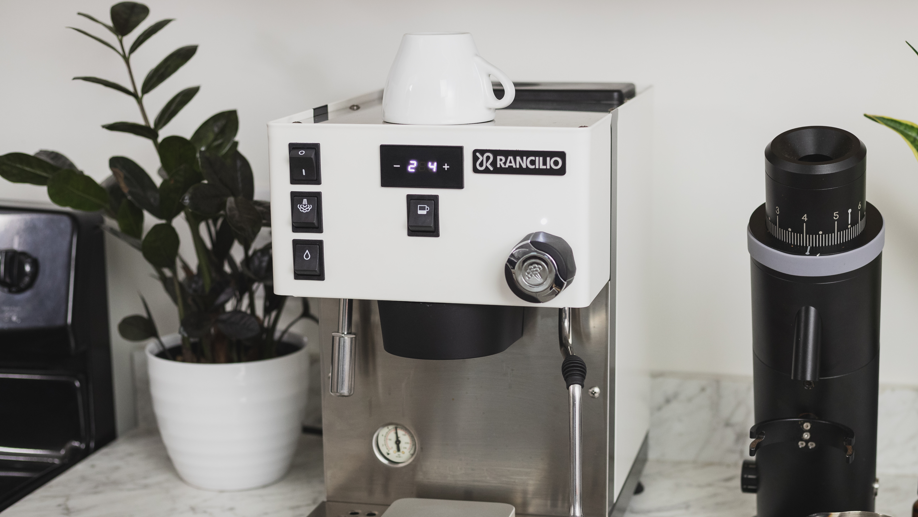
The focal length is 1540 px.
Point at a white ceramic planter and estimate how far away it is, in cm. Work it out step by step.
Pixel: (229, 416)
Edge pixels: (154, 414), (301, 416)
Span in pixels = sqrt((301 - 154)^2 + (416 - 414)^2) = 147 px
True span: about 13.2 cm
Distance = focal length * true span / span in pixels = 1540 * 13.2 / 147 = 138.3 cm
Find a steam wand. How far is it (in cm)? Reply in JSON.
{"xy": [576, 390], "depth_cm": 109.6}
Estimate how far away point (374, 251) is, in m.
1.096
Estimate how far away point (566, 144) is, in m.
1.054
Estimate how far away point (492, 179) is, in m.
1.069
